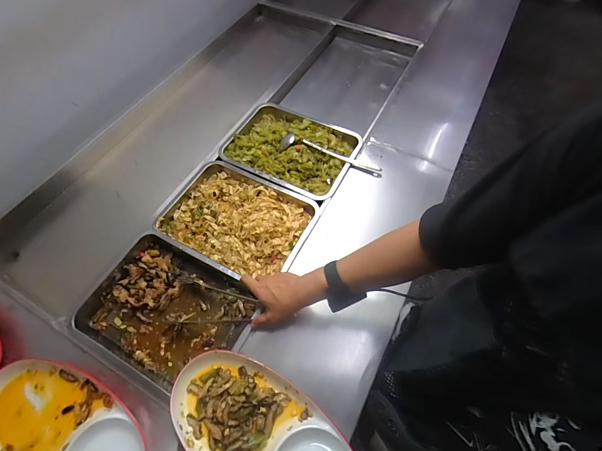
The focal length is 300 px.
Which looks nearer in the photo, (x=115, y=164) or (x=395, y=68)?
(x=115, y=164)

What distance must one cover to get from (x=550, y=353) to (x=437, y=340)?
0.145 metres

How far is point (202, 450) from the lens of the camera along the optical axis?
49.3cm

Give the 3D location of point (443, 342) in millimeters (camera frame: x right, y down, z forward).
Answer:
(165, 136, 353)

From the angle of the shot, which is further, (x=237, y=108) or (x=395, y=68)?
(x=395, y=68)

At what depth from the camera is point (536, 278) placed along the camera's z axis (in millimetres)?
245

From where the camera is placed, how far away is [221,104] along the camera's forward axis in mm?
1053

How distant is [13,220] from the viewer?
31.96 inches

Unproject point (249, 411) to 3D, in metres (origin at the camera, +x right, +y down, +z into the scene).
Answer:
(-0.086, 0.311, 0.508)

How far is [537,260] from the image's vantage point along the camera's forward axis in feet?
0.806

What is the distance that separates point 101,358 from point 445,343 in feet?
2.034

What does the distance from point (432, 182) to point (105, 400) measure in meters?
0.890

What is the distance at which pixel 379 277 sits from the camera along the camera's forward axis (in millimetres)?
461

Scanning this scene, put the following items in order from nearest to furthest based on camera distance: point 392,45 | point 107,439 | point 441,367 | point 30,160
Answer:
1. point 441,367
2. point 107,439
3. point 392,45
4. point 30,160

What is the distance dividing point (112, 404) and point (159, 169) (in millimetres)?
704

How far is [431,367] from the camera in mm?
358

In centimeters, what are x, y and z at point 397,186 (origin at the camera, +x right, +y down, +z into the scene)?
(26.6, -10.8, 83.8)

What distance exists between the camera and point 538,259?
245mm

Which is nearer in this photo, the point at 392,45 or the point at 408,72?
the point at 408,72

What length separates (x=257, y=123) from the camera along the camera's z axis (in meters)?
0.958

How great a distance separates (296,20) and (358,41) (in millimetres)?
301

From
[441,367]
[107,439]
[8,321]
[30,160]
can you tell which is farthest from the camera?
[30,160]

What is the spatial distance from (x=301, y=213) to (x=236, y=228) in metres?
0.166
